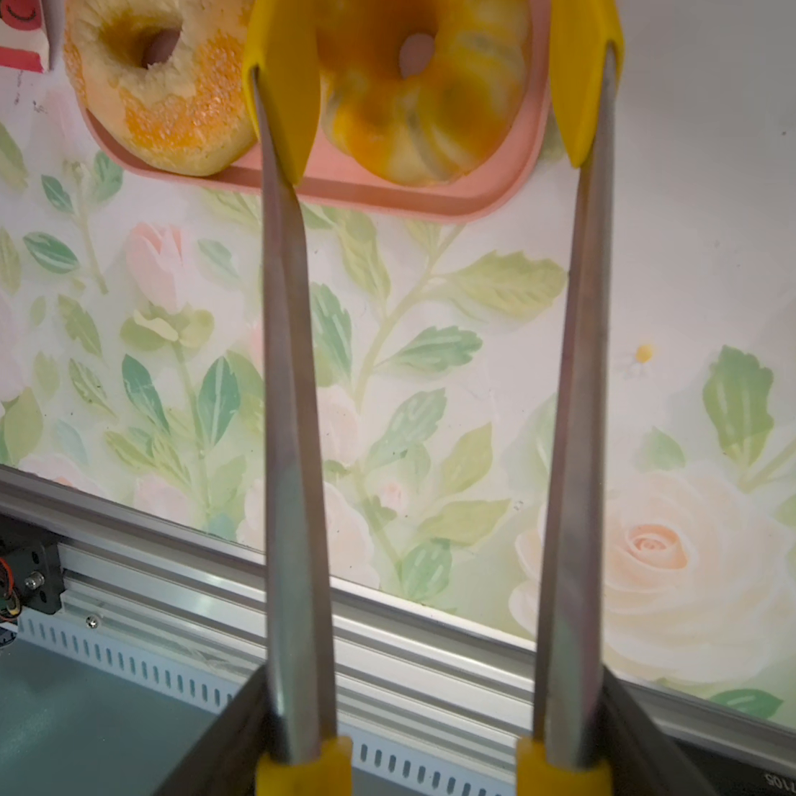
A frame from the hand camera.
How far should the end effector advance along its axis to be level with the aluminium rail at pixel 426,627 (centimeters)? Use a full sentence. For the fingertips to be even with the aluminium rail at pixel 426,627, the arm must advance 14.9 cm.
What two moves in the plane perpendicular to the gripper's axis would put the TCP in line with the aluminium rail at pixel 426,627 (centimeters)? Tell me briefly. It's 0.5 cm left and 16.2 cm down.
